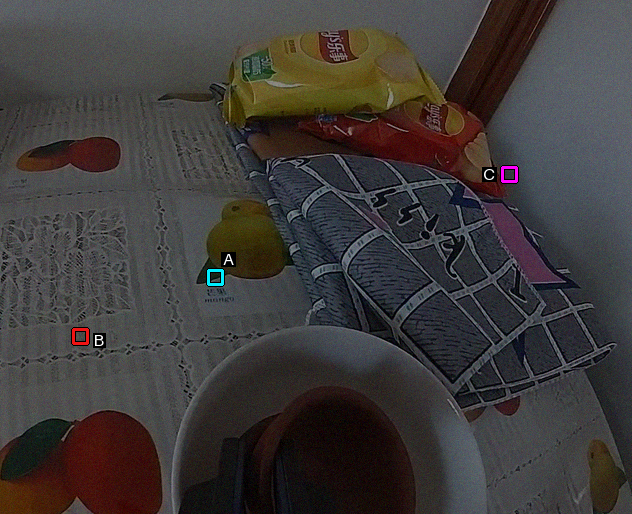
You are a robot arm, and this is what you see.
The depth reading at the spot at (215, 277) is 0.230 meters.
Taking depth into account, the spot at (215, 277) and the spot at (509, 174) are 0.468 meters apart.
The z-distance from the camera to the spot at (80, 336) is 0.173 meters.
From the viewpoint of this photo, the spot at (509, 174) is 0.526 meters away.
